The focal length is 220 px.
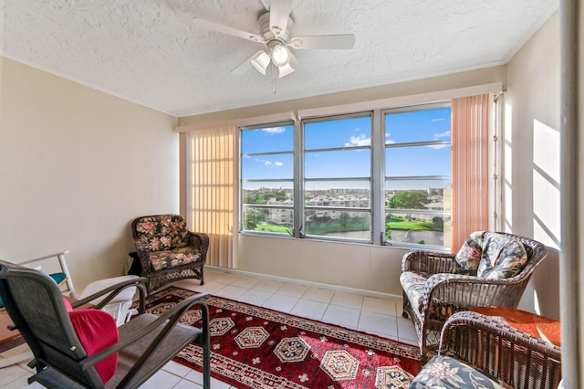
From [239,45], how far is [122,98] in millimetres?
2146

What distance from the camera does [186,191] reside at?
3.73 m

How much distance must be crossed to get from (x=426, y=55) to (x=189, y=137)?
3448mm

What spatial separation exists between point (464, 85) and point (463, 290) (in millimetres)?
2100

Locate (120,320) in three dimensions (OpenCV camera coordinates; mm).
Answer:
(-1438, 1062, 1837)

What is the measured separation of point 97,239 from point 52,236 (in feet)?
1.43

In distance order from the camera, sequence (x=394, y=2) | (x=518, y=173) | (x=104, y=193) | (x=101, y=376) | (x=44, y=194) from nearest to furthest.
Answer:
(x=101, y=376) < (x=394, y=2) < (x=518, y=173) < (x=44, y=194) < (x=104, y=193)

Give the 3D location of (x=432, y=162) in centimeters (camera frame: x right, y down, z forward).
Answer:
(161, -37, 252)

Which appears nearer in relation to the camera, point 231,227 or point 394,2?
point 394,2

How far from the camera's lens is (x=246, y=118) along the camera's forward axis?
323cm

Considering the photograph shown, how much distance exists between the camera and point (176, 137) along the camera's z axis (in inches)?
150

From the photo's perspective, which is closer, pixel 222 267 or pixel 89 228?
pixel 89 228

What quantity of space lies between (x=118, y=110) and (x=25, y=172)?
4.09 feet

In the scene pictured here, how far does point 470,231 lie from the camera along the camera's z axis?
227cm

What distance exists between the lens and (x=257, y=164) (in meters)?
3.41

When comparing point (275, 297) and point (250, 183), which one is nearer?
point (275, 297)

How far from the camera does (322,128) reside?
3010mm

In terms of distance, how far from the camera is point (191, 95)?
305 cm

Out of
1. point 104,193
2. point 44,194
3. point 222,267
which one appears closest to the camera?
point 44,194

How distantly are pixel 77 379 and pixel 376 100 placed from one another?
10.3 feet

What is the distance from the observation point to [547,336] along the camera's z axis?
1.08 metres

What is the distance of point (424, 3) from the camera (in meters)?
1.53

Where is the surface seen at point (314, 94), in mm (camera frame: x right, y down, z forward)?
(303, -1354, 2961)
